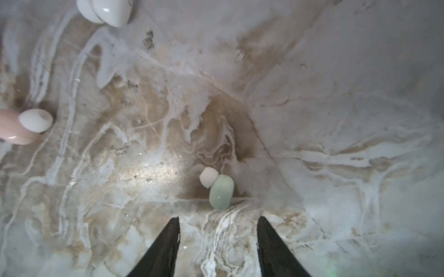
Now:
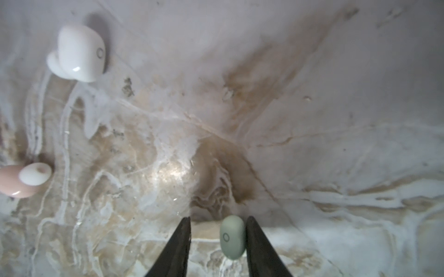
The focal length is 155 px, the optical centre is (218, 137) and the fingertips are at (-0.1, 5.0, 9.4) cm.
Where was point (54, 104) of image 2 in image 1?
[69, 49]
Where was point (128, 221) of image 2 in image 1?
[129, 180]
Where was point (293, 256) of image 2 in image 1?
[283, 215]
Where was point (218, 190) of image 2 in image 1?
[222, 148]
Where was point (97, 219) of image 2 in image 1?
[94, 178]
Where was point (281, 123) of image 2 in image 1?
[281, 86]
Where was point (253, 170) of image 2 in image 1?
[255, 128]
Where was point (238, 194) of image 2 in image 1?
[240, 152]
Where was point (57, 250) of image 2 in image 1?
[40, 216]
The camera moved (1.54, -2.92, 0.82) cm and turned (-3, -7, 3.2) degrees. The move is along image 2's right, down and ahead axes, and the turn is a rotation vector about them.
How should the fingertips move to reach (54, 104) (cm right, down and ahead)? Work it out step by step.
Same point in image 1: (69, 49)
Lens distortion: small
Corrected for the turn = (69, 49) rotated by (3, 7, -3.2) degrees = (94, 55)
Shift in y = 55 − 104 = -49 px
Pixels from centre = 55 − 137 = -82 px
Depth = (focal length × move down − pixels from centre × move ahead) / shift = (155 × (-2.92) − (-82) × 0.82) / (-49) = (-452.6 − (-67.24)) / (-49) = -385.36 / (-49) = 7.9 cm
Right of the camera = (x − centre x) × depth / focal length = (54 − 218) × 7.9 / 155 = -8.4 cm
Down from the camera = (y − centre y) × depth / focal length = (104 − 137) × 7.9 / 155 = -1.7 cm
Offset = (right, down, depth) − fingertips = (-8.4, -1.7, 7.9) − (-0.1, 5.0, 9.4) = (-8.3, -6.7, -1.5) cm
Between the fingers? no
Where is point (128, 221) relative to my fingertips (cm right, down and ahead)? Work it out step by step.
Same point in image 1: (129, 180)
Lens distortion: small
Corrected for the turn = (129, 180) rotated by (3, 7, -3.2) degrees = (156, 173)
Shift in y = 173 − 221 = -48 px
Pixels from centre = 173 − 137 = 36 px
Depth = (focal length × move down − pixels from centre × move ahead) / shift = (155 × (-2.92) − 36 × 0.82) / (-48) = (-452.6 − 29.52) / (-48) = -482.12 / (-48) = 10.0 cm
Right of the camera ≈ -5.8 cm
Down from the camera ≈ 5.1 cm
Offset = (right, down, depth) − fingertips = (-5.8, 5.1, 10.0) − (-0.1, 5.0, 9.4) = (-5.7, 0.1, 0.6) cm
Between the fingers? no
